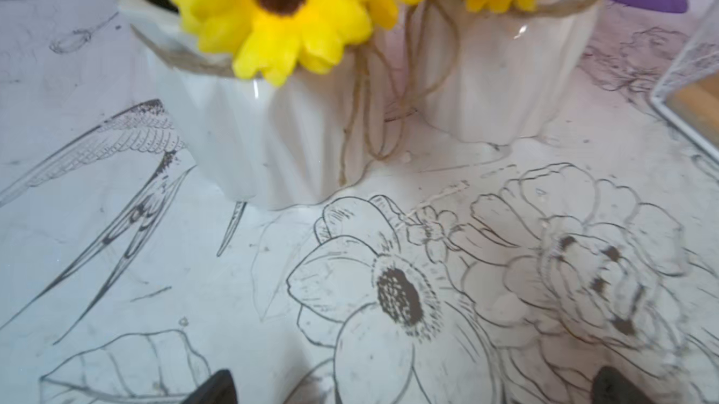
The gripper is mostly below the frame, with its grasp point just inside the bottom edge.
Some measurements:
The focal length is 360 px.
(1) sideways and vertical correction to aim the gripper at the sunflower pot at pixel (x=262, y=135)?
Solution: Left by 2.0 inches, up by 1.9 inches
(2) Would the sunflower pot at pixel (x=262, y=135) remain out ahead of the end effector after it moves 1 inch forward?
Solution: Yes
